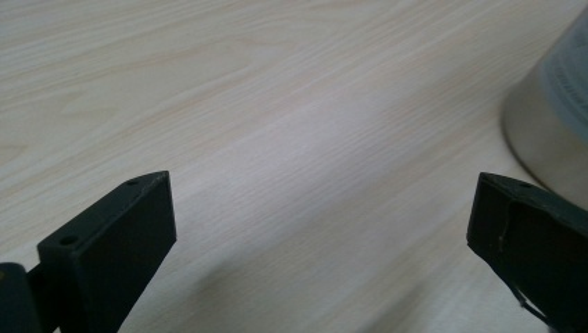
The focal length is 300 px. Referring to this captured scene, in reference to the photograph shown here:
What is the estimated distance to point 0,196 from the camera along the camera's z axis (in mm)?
138

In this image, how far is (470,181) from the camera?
0.468ft
